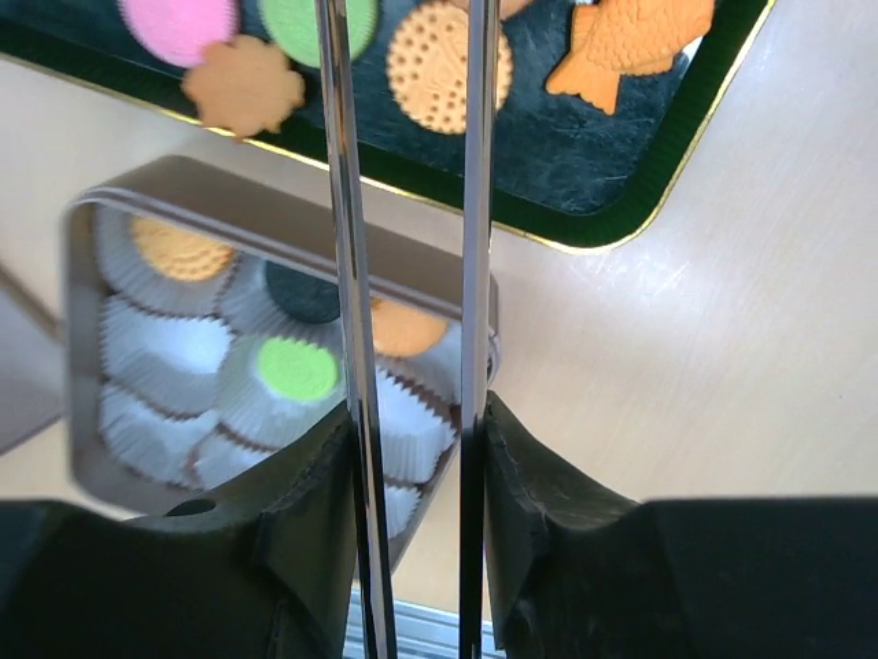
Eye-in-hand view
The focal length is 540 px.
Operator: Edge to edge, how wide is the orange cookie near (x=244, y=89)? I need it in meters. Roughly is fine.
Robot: Something like 0.04 m.
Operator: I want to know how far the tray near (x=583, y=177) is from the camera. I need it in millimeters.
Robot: Somewhere near 236 mm.
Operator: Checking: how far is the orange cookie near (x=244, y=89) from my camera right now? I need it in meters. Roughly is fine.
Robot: About 0.21 m from the camera.
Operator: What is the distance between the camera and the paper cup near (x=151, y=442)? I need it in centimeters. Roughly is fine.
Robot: It's 32 cm away.
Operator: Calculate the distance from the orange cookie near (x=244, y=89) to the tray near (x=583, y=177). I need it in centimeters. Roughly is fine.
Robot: That's roughly 14 cm.
